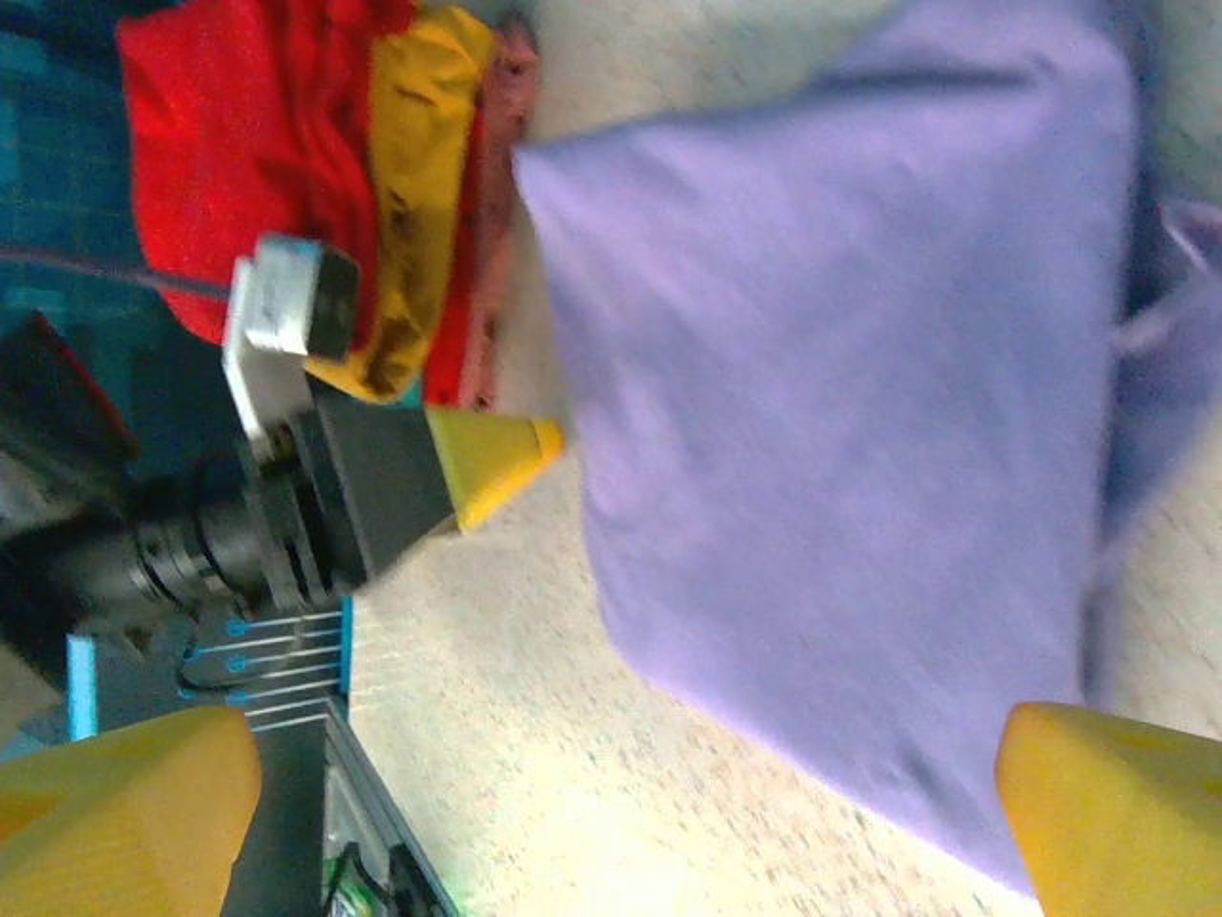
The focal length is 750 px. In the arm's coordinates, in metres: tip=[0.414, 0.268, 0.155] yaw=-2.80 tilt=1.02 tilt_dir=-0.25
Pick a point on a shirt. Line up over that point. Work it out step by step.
Shirt: pixel (839, 383)
Spot straight below the gripper: (1061, 631)
Error right in the image ≈ -0.053 m
Error up in the image ≈ 0.060 m
Image right, in the arm's axes = (cos(yaw), sin(yaw)) = (cos(-2.80), sin(-2.80)) = (-0.942, -0.335)
Image up, in the arm's axes = (-sin(yaw), cos(yaw)) = (0.335, -0.942)
Move = error right * image right + error up * image up = -0.053 * (-0.942, -0.335) + 0.060 * (0.335, -0.942) = (0.070, -0.039) m
Target = tip + move = (0.414, 0.268) + (0.070, -0.039) = (0.484, 0.229) m
Distance to move = sqrt(0.070^2 + (-0.039)^2) = 0.080 m
Already lined up (within 0.02 m)? 0.080 >= 0.02, so no
